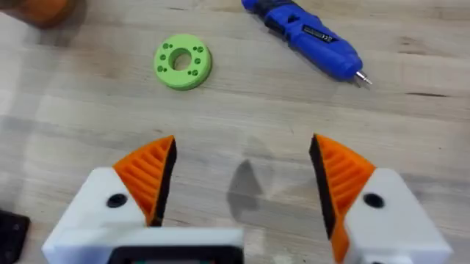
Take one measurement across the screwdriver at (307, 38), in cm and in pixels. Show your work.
Actual size ≈ 4.9 cm
Opposite edges: (298, 51), (321, 22)
Apparent size = √((321 − 298)² + (51 − 22)²) = 37 px
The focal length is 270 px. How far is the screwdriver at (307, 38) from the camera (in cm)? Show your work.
Distance = focal length × actual size / apparent size = 270 × 4.9 / 37 = 35.8 cm
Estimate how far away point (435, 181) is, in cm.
34.6
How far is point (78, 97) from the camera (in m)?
0.453
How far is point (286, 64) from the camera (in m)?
0.408
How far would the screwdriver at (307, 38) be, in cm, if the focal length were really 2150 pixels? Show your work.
Distance = focal length × actual size / apparent size = 2150 × 4.9 / 37 = 284.7 cm
